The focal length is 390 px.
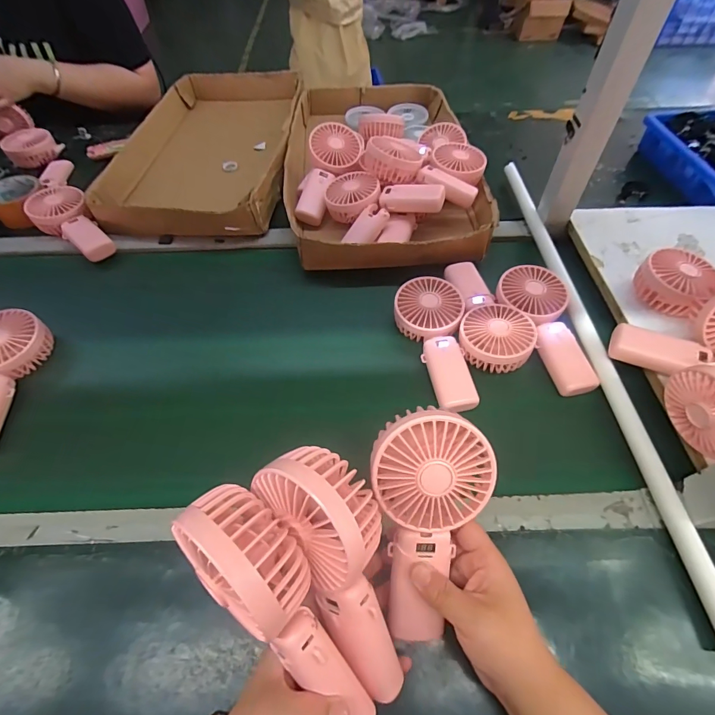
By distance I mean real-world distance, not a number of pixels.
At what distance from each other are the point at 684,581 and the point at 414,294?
15.17 inches

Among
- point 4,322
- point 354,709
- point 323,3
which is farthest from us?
point 323,3

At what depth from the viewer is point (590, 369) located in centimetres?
45.4

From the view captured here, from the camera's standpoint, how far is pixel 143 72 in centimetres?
87.5

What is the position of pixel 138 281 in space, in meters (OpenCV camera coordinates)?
(-0.349, -0.122, 0.620)

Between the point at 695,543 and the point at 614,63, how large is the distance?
49.9cm

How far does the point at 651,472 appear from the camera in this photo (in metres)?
0.38

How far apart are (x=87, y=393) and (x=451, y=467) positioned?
0.52 metres

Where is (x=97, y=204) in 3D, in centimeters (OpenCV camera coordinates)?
(-42.1, -24.9, 63.2)

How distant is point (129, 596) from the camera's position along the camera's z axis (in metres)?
0.34

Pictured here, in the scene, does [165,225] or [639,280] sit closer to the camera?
[639,280]

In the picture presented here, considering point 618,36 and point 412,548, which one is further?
point 618,36

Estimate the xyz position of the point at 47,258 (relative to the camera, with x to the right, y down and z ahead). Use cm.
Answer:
(-49.2, -15.7, 61.8)

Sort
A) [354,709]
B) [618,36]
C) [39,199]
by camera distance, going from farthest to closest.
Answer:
[39,199] → [618,36] → [354,709]

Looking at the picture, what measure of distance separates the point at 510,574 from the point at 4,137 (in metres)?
1.10

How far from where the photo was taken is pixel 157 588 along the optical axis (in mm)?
340

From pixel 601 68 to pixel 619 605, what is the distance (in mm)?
564

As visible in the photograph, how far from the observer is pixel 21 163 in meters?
0.77

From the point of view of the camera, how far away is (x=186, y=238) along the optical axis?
2.111ft

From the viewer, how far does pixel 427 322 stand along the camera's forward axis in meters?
0.48

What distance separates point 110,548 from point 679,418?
0.57 metres

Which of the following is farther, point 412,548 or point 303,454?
point 412,548

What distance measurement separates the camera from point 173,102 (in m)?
0.85
